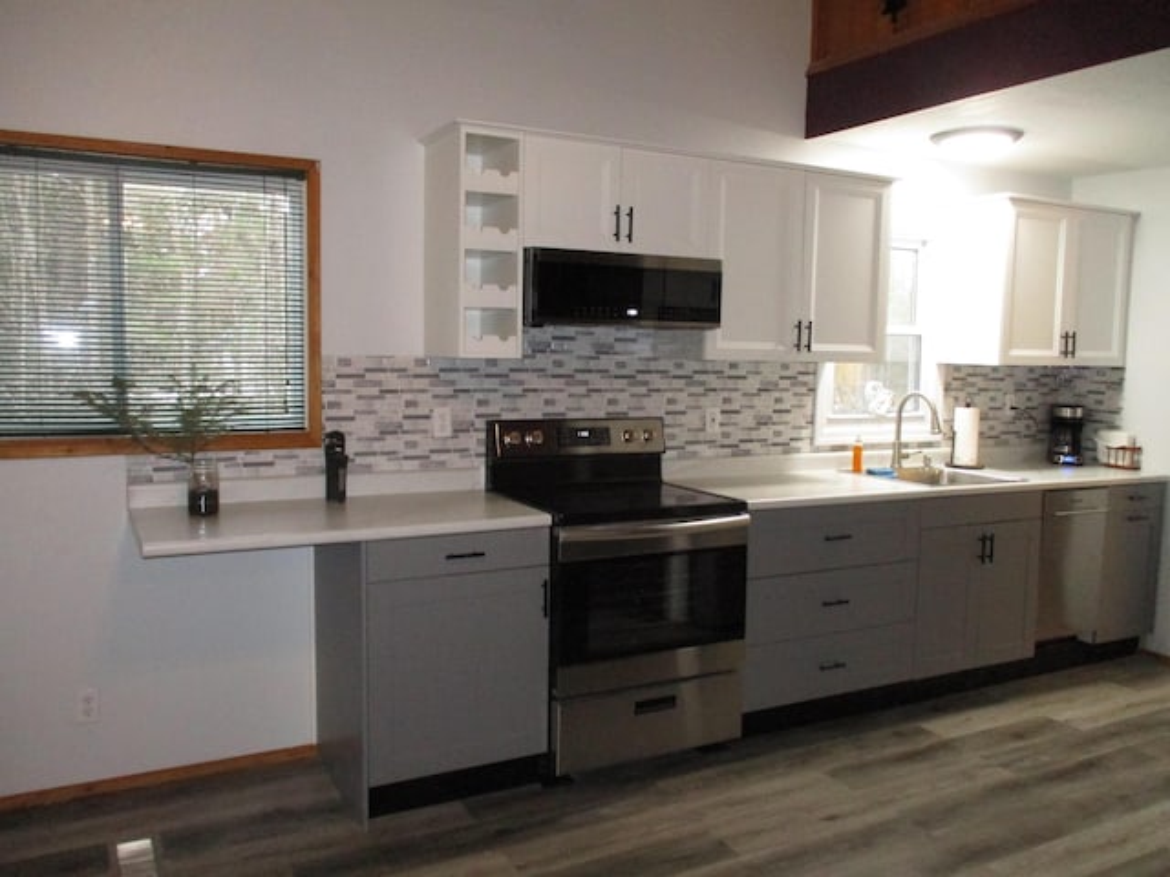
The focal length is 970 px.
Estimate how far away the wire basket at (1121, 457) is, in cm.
473.4
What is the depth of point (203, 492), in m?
2.946
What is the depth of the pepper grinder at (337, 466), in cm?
322.1
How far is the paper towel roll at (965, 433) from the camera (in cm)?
464.1
